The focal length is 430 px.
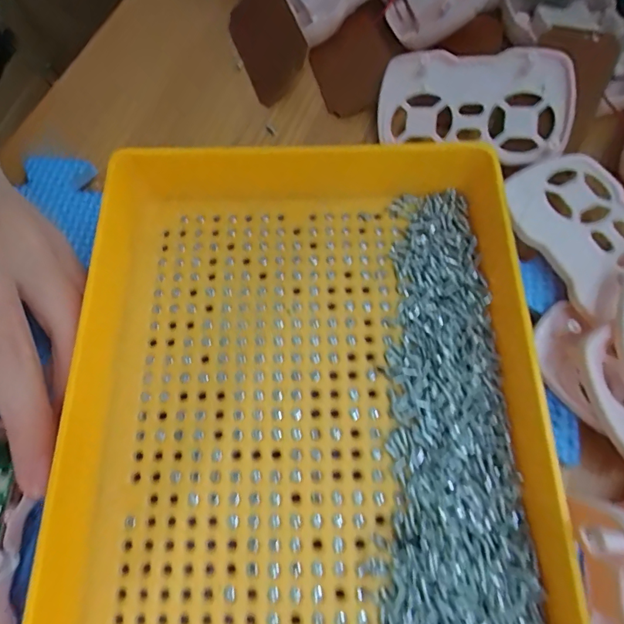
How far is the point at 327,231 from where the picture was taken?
0.608ft

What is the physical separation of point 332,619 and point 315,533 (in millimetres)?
24

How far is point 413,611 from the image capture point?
0.130m

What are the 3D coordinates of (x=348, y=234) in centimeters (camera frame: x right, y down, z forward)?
(1.6, -3.3, 18.5)

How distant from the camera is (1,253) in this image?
0.147m

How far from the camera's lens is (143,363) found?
166 millimetres

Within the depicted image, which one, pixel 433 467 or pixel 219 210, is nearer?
pixel 433 467

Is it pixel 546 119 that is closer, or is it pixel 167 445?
pixel 167 445

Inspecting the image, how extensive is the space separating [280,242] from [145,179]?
59 millimetres

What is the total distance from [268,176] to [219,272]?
0.145 feet

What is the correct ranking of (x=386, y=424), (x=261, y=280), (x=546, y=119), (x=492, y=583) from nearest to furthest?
(x=492, y=583), (x=386, y=424), (x=261, y=280), (x=546, y=119)

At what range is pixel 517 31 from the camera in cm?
23.5

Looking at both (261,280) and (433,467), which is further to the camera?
(261,280)

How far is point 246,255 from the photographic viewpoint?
0.595ft

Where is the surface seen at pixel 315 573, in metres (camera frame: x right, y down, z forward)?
(0.001, 0.084, 0.139)

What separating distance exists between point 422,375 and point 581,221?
0.340ft

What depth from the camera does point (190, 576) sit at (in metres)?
0.140

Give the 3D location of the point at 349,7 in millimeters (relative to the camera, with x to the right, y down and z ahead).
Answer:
(21, -165, 234)

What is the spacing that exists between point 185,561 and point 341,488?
0.056m

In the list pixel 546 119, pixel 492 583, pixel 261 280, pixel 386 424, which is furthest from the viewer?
pixel 546 119

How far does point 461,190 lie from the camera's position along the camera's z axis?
0.180 m

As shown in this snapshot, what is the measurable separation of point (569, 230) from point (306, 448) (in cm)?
14.4

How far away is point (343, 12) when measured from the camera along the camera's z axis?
236 mm
